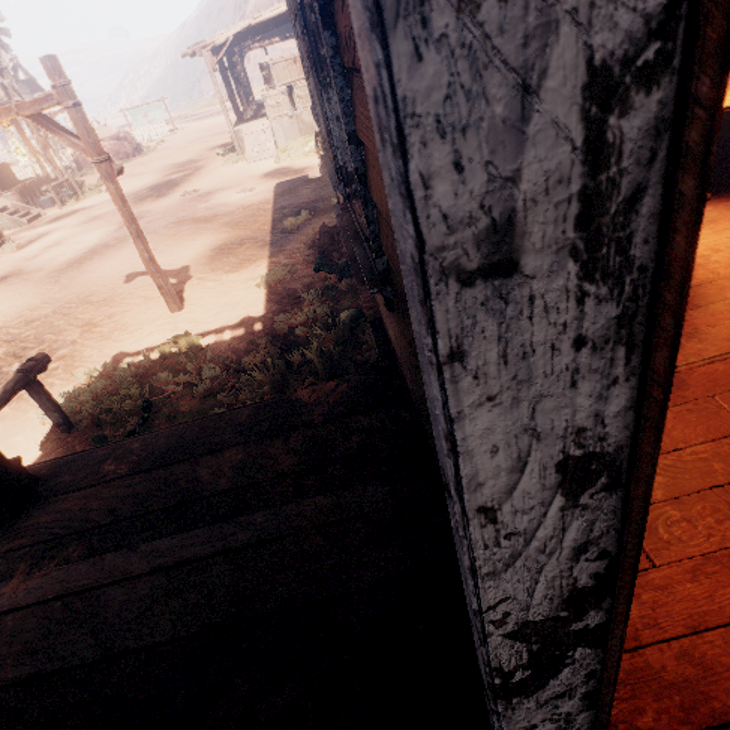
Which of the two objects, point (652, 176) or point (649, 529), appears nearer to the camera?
point (652, 176)

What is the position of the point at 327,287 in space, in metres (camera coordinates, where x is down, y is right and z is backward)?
(-1.11, -0.54, -7.02)

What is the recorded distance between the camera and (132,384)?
19.3 ft

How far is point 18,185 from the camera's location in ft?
66.1

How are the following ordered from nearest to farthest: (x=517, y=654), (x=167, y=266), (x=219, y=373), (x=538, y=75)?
1. (x=538, y=75)
2. (x=517, y=654)
3. (x=219, y=373)
4. (x=167, y=266)

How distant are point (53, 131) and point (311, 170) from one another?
8.40 metres

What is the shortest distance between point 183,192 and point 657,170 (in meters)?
17.3

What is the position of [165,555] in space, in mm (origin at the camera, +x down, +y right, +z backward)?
(932, -971, -2296)

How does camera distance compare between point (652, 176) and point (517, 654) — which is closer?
point (652, 176)

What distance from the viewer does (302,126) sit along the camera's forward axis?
18824 mm

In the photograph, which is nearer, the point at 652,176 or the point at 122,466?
the point at 652,176

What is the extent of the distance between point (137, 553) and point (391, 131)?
2.52 meters

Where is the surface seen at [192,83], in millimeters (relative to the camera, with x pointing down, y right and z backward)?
(-40128, -24670, -70940)

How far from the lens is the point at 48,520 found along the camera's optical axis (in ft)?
8.89

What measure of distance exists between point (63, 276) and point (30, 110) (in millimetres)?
5407

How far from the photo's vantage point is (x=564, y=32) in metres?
0.41

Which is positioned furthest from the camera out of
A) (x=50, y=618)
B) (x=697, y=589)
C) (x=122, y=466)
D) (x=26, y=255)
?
(x=26, y=255)

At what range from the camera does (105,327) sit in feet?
25.5

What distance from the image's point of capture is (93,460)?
3117 mm

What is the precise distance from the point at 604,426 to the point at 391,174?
0.45 metres

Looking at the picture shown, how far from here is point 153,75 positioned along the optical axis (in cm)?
7800

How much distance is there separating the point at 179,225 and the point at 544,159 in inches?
522

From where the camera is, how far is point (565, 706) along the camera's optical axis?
117 cm
